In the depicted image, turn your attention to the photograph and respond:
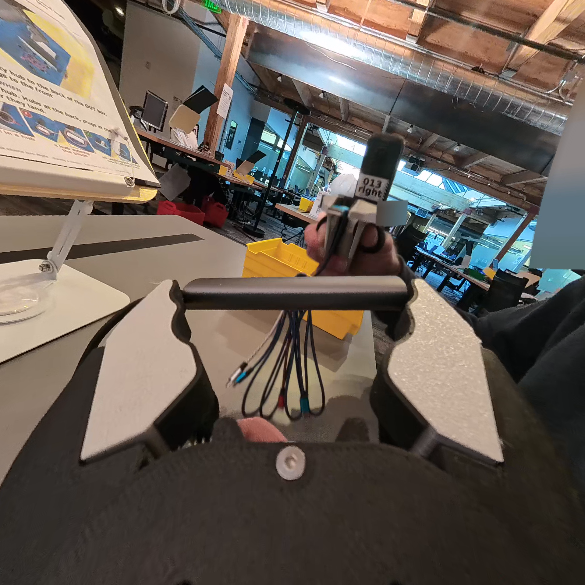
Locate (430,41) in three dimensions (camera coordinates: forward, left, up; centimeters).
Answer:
(318.8, -179.1, 326.3)

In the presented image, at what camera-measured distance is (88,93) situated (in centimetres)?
30.6

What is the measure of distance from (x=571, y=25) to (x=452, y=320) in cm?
445.7

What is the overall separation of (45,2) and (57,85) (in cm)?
12.2

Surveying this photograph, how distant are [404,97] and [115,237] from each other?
14.664 ft

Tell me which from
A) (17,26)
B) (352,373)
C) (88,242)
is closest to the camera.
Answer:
(17,26)

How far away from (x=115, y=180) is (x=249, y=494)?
1.157 feet

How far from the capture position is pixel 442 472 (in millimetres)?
49

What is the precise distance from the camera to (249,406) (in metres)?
0.30

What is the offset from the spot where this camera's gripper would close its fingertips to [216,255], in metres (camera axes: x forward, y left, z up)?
(0.548, 0.214, 0.094)

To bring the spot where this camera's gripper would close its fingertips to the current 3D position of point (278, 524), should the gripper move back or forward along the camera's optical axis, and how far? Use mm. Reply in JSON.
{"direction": "back", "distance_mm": 101}

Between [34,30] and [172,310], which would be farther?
[34,30]

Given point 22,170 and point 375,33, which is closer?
point 22,170

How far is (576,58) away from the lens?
224.1 cm

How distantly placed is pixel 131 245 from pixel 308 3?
480.4 cm

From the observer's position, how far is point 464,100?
10.831 feet

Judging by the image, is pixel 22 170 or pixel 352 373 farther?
pixel 352 373

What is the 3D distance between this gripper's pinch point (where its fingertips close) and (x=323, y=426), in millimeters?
252

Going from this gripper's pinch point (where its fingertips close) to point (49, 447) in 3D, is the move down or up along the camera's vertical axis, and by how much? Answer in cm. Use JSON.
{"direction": "down", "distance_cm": 4.5}

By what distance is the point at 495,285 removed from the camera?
2279mm

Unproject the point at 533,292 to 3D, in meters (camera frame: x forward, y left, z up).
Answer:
(3.146, -3.087, 0.002)

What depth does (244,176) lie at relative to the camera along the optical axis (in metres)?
3.84

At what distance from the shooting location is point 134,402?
0.06 metres

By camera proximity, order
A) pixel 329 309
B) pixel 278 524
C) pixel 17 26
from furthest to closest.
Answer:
pixel 17 26 > pixel 329 309 > pixel 278 524

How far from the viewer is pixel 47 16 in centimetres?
28.4

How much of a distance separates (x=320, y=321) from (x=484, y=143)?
4571mm

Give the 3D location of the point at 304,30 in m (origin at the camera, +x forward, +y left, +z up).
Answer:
(3.131, -0.154, 3.337)
